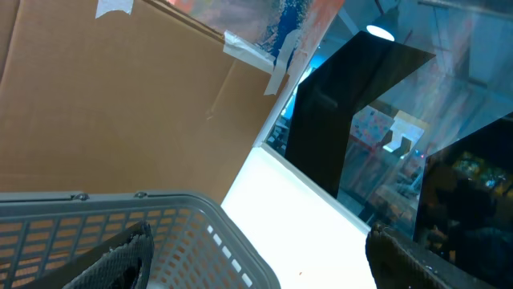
the grey basket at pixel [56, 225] camera depth = 39.7cm
the grey basket horizontal offset from tool tip = 31.1cm left
